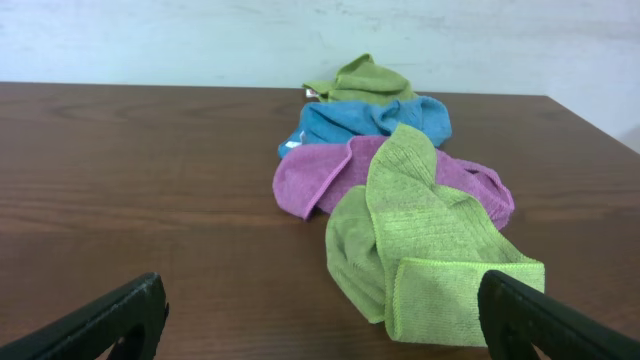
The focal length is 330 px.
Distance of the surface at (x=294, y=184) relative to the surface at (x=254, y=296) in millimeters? 112
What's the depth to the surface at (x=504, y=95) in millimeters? 643
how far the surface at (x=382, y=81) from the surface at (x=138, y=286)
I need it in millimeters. 488
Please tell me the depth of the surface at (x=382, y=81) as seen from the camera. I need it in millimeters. 511
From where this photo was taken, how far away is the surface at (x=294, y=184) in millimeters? 323
